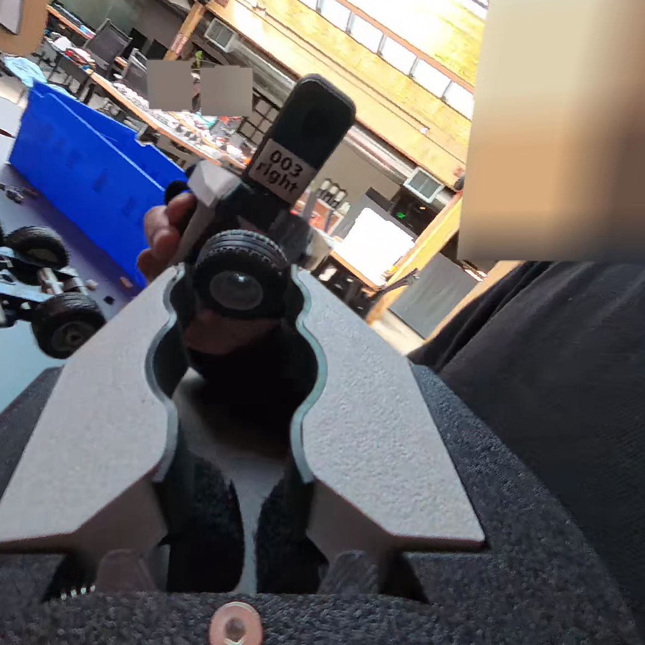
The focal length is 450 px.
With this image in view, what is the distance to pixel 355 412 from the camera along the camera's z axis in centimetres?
8.6

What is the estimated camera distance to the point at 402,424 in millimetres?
86

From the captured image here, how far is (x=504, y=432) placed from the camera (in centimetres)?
28.8

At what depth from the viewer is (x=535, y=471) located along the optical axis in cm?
26.4

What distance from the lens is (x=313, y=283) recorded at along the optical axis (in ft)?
0.410

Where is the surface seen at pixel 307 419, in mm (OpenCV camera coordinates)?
(-4, 18, 83)

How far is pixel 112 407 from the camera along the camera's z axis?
0.079 metres

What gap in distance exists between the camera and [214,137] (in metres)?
4.348

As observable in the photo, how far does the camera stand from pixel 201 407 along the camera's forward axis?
37.1cm

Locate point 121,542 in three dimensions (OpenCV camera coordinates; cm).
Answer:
(-3.0, 3.2, 6.2)

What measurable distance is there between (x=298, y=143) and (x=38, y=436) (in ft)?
0.891

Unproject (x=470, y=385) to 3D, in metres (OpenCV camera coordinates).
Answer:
(0.094, 0.042, 0.327)

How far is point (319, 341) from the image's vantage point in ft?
0.342

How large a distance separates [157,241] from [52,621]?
219 mm
